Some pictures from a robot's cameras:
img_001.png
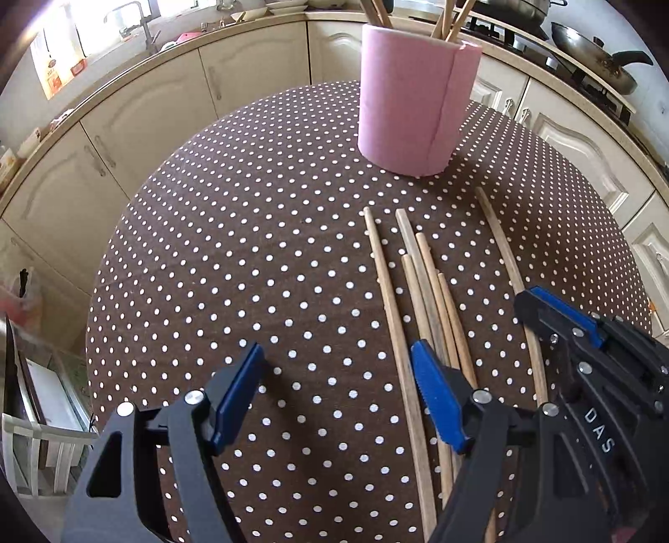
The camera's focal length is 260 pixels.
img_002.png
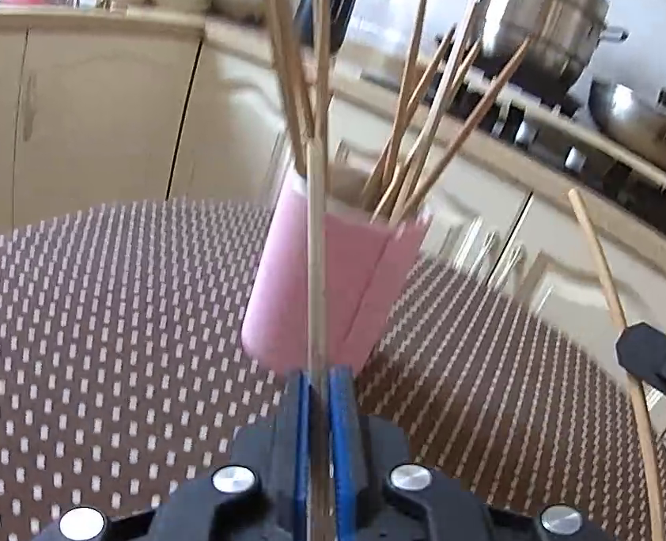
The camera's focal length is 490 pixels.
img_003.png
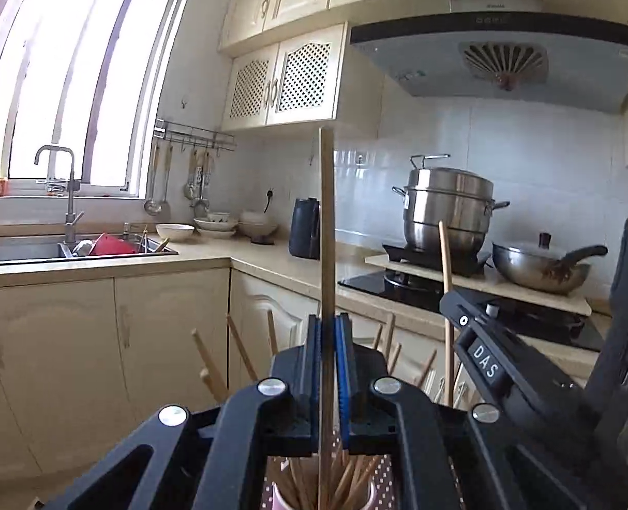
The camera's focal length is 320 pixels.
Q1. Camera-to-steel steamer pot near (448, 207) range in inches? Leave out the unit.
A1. 32.8

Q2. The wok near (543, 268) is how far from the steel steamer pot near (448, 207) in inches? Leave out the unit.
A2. 12.6

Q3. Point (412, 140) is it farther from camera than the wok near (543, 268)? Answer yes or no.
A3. yes

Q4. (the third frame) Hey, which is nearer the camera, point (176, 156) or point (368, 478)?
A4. point (368, 478)

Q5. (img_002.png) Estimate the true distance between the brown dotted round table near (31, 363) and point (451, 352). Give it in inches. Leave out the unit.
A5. 11.1

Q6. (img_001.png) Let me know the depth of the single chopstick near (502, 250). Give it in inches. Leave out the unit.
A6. 6.3

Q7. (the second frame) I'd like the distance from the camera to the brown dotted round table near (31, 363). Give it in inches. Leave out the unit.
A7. 8.5

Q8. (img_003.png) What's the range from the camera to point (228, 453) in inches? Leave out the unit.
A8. 2.2

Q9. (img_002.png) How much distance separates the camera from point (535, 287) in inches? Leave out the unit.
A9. 28.8

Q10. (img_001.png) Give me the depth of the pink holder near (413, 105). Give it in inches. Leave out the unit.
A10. 5.1

